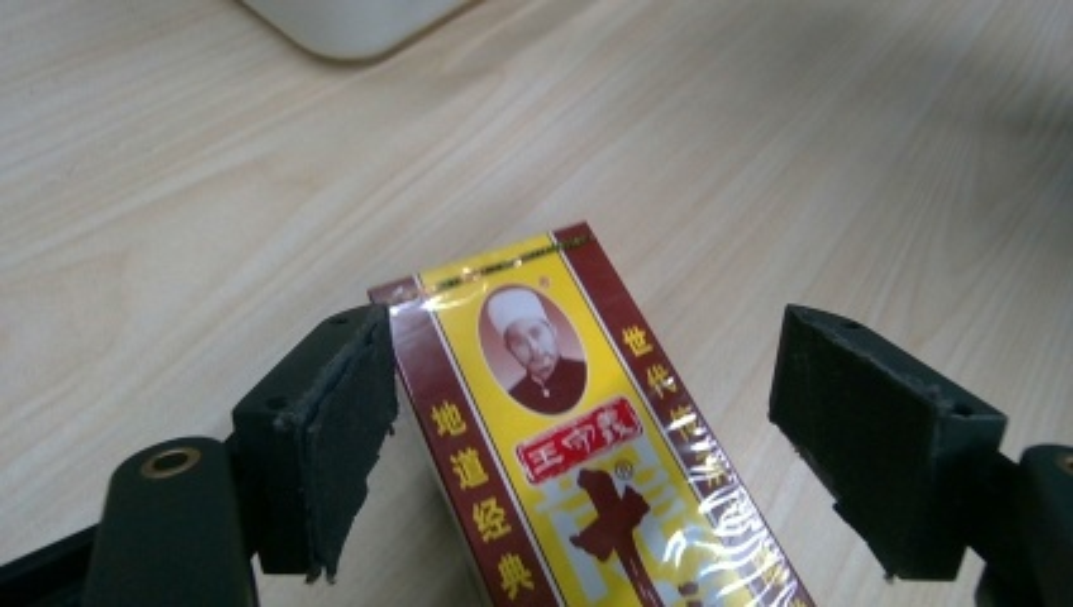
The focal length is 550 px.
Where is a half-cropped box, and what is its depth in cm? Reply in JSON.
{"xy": [570, 443], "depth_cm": 11.8}
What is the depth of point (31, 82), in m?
0.165
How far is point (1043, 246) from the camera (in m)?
0.208
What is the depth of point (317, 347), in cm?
7.8
